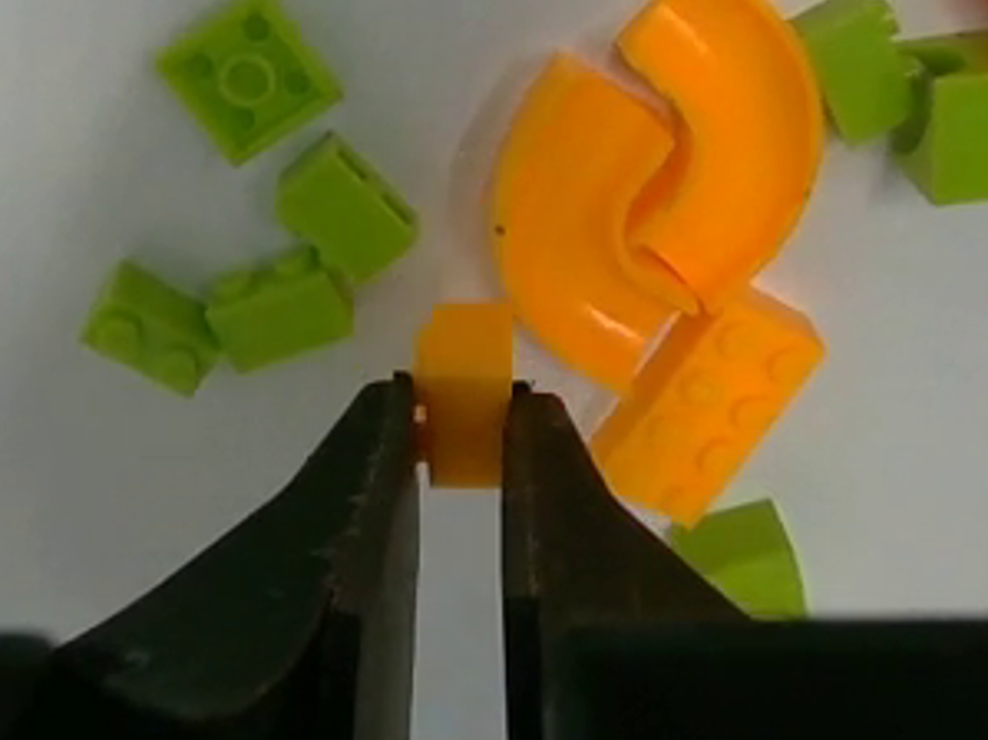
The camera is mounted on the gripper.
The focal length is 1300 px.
How far back from the lens is the tiny orange plastic brick seen at (x=464, y=341)?

14.5 cm.

Estimate the actual length of the tiny orange plastic brick seen at (x=464, y=341).

2.0 cm.

